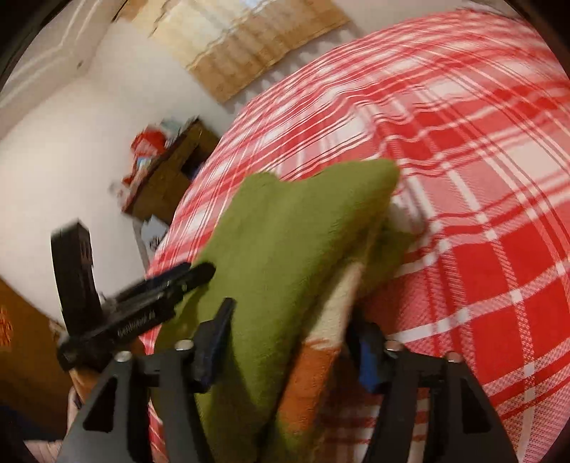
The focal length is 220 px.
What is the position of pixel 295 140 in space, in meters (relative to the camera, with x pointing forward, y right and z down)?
(0.316, 0.014, -0.164)

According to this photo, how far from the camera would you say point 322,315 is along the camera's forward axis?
0.09 meters

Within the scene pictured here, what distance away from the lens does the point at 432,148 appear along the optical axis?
14.5 centimetres

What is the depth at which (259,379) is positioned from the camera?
3.02 inches

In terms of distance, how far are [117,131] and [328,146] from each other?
2526mm

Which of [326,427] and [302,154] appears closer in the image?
[326,427]

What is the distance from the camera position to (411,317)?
0.334 ft

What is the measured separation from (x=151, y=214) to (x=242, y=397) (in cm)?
193.5

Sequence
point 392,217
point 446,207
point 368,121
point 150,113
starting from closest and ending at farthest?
point 446,207, point 392,217, point 368,121, point 150,113

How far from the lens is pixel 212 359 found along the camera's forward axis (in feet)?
0.24

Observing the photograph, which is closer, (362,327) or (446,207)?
(362,327)

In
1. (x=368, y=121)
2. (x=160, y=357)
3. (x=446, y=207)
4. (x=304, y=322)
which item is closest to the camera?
(x=160, y=357)

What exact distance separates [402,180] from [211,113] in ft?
7.74

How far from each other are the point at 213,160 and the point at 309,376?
2.210 feet

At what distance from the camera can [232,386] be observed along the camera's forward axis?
0.08m

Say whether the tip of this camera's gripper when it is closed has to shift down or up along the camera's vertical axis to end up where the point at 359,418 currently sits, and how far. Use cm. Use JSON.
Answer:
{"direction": "down", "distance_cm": 6.0}

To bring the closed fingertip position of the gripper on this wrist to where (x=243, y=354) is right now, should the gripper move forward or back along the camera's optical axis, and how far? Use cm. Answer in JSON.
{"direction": "back", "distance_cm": 4.5}

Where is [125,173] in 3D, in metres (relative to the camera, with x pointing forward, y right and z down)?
(1.620, -1.584, -0.697)

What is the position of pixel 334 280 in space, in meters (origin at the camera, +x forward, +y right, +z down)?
(0.093, 0.021, 0.016)

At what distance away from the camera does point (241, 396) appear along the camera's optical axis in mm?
77

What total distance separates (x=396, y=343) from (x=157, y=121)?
2.65m

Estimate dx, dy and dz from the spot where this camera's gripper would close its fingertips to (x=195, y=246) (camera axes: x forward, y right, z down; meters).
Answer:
(0.206, -0.150, -0.033)

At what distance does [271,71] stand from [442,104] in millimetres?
1981

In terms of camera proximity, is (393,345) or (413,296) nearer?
(393,345)

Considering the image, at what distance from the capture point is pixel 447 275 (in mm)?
96

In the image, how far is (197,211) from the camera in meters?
0.43

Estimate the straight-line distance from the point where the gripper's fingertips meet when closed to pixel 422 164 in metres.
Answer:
0.15
